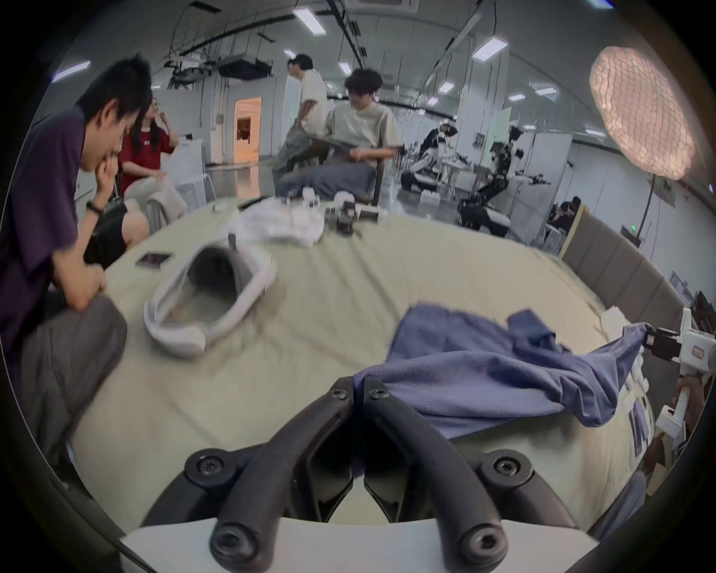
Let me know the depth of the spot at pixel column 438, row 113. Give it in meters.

Depth: 4.473 meters.

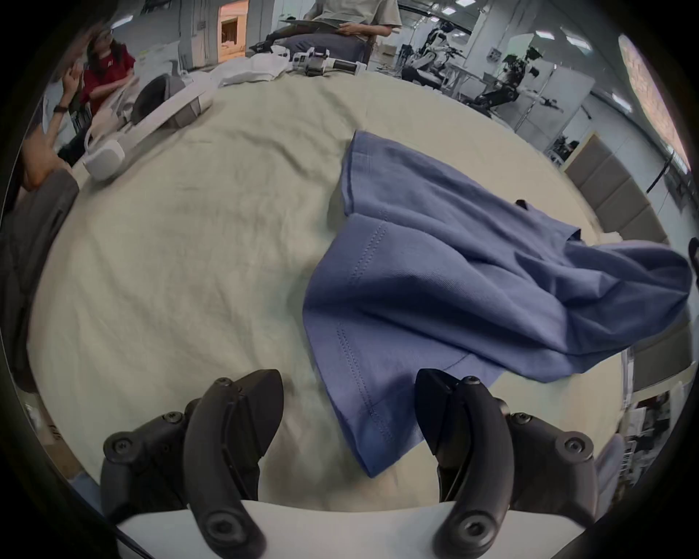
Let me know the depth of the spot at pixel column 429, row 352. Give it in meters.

Depth: 0.123 meters.

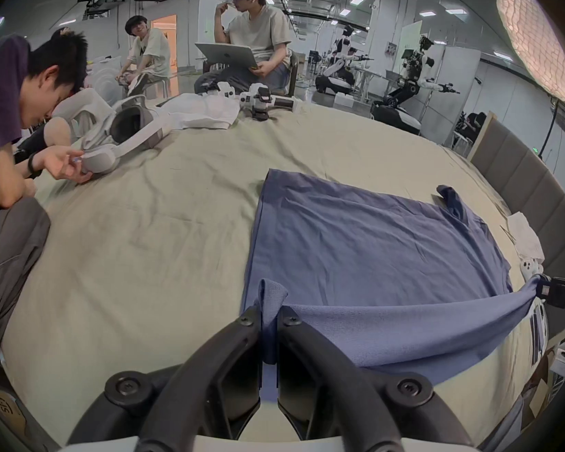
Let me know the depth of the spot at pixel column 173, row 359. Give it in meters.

Depth: 0.142 meters.

